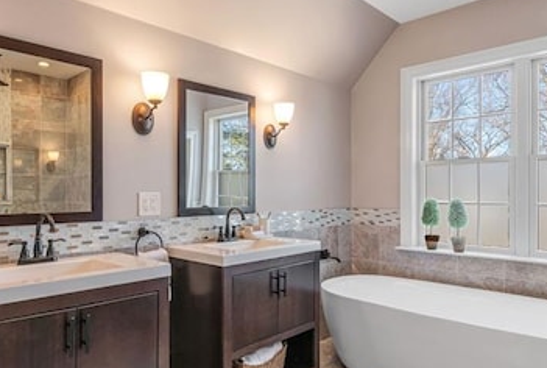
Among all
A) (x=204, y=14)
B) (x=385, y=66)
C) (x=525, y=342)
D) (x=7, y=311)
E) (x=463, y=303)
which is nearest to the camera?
(x=7, y=311)

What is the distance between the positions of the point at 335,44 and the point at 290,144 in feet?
2.85

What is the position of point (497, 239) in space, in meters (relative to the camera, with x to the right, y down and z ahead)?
(1.71, 0.43, 3.30)

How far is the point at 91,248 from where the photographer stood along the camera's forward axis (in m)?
2.20

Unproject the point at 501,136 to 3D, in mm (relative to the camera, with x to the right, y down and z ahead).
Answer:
(1722, -356, 3294)

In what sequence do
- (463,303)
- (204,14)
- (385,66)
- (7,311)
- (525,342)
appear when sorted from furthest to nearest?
(385,66) → (463,303) → (204,14) → (525,342) → (7,311)

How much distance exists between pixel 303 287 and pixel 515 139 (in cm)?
192

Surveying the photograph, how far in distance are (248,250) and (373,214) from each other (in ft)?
5.84

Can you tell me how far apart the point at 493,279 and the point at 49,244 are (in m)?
2.91

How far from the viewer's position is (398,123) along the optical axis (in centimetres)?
369

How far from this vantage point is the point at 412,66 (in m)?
3.60

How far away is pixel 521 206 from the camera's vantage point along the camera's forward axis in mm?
3105

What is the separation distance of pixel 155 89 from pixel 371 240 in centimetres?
235

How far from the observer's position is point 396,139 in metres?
3.70

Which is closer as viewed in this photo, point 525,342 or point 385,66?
point 525,342

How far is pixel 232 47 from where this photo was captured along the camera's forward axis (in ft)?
9.65

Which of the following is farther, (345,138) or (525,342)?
(345,138)

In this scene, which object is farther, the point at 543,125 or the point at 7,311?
the point at 543,125

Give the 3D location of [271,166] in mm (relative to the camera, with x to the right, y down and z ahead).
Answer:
(-18, -134, 3283)

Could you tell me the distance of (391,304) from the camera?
2930 mm

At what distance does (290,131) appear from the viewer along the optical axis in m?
3.43

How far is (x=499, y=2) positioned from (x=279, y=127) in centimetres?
181

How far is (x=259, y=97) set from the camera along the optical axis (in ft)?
10.5
